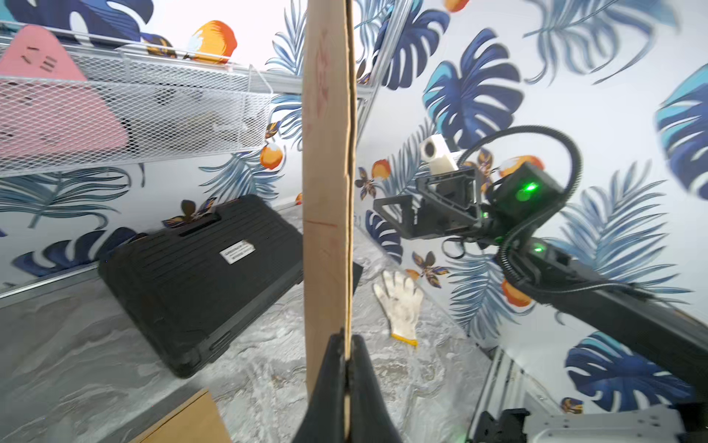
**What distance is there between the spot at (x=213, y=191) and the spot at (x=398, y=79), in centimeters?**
61.9 cm

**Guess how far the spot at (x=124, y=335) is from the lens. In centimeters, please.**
44.4 cm

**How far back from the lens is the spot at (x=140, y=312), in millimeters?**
426 mm

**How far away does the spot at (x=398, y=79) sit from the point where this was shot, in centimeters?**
76.4 cm

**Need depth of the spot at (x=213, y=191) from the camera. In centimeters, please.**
65.5 cm

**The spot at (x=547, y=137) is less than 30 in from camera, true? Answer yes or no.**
yes

